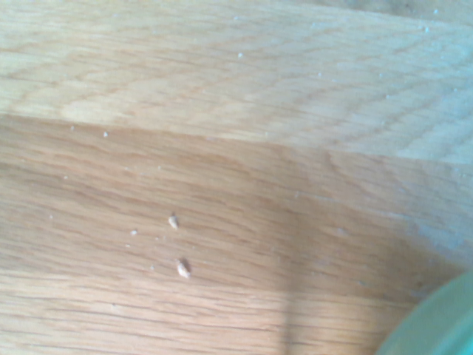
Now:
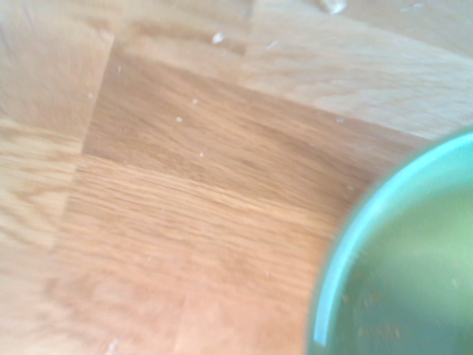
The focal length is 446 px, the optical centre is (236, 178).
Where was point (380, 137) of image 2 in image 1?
[171, 150]
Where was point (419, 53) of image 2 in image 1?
[222, 11]
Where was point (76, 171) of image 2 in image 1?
out of view
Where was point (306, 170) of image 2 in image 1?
[60, 217]
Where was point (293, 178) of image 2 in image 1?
[42, 232]
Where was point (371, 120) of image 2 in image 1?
[155, 127]
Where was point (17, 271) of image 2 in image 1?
out of view
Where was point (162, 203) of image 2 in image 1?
out of view
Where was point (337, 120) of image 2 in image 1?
[101, 134]
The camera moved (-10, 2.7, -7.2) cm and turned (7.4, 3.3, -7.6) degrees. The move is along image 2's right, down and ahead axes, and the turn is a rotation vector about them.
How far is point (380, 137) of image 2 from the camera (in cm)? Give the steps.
Same point in image 1: (171, 150)
Lens distortion: small
Without the rotation = (171, 150) rotated by (-7.4, -3.3, 7.6) degrees = (145, 197)
Shift in x = 145 - 380 = -235 px
Pixels from centre = 145 - 236 = -91 px
Depth = (focal length · move right - pixels from centre · move ahead) / shift = (446 · (-10) - (-91) · (-7.2)) / (-235) = (-4460 - 655.2) / (-235) = -5115.2 / (-235) = 21.8 cm
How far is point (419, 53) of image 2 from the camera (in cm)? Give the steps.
Same point in image 1: (222, 11)
Lens distortion: small
Without the rotation = (222, 11) rotated by (-7.4, -3.3, 7.6) degrees = (215, 72)
Shift in x = 215 - 419 = -204 px
Pixels from centre = 215 - 236 = -21 px
Depth = (focal length · move right - pixels from centre · move ahead) / shift = (446 · (-10) - (-21) · (-7.2)) / (-204) = (-4460 - 151.2) / (-204) = -4611.2 / (-204) = 22.6 cm
